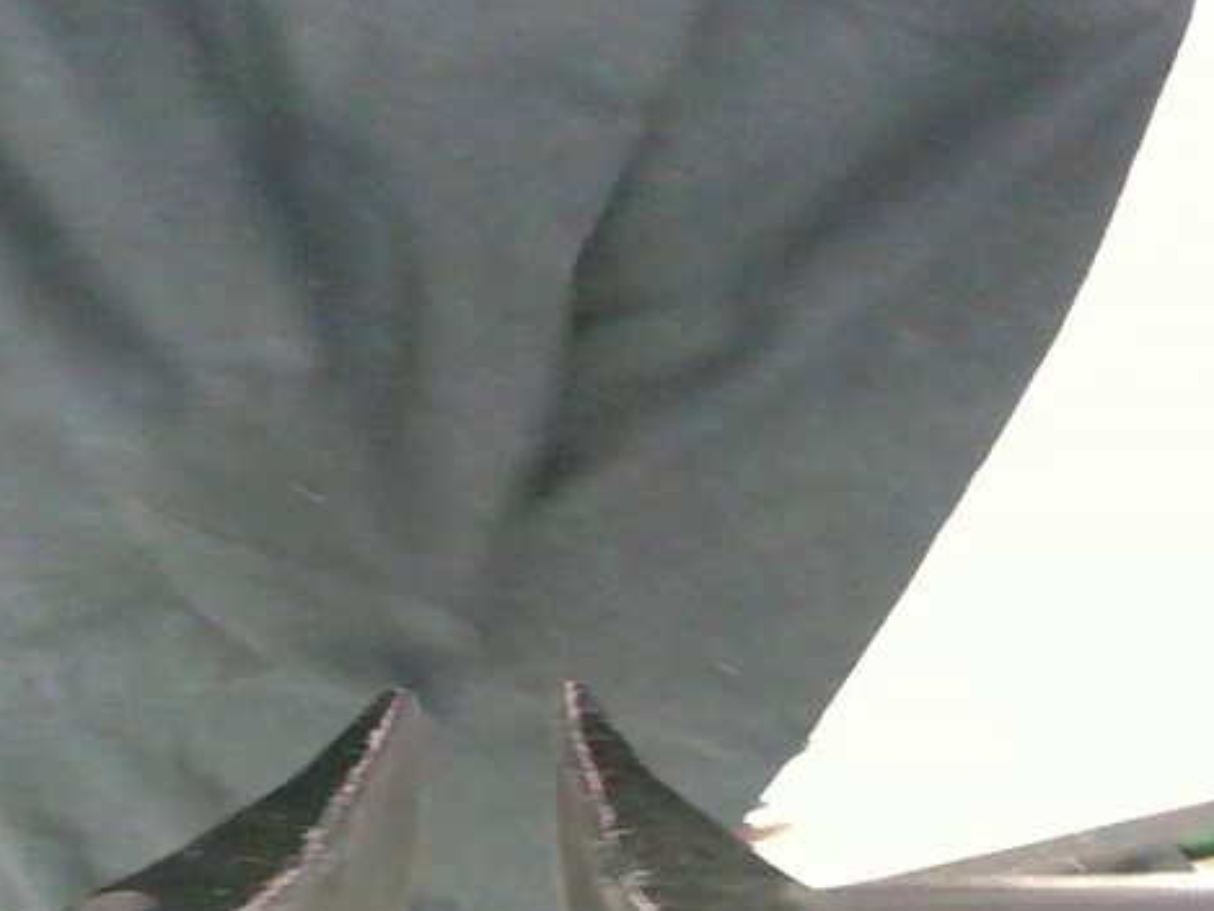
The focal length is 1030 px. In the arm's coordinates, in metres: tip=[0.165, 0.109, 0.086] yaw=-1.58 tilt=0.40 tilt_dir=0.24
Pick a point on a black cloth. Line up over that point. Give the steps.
Black cloth: pixel (213, 348)
Going straight down, the gripper lands at: (528, 523)
Gap right in the image ≈ -0.058 m
Gap up in the image ≈ 0.036 m
Image right, in the arm's axes = (cos(yaw), sin(yaw)) = (cos(-1.58), sin(-1.58)) = (-0.009, -1.000)
Image up, in the arm's axes = (-sin(yaw), cos(yaw)) = (1.000, -0.009)
Move = gap right × image right + gap up × image up = -0.058 × (-0.009, -1.000) + 0.036 × (1.000, -0.009) = (0.037, 0.058) m
New position = tip + move = (0.165, 0.109) + (0.037, 0.058) = (0.202, 0.167) m
Distance to move = √(0.037² + 0.058²) = 0.069 m
Lined up before moving (within 0.02 m)? 0.069 ≥ 0.02, so no
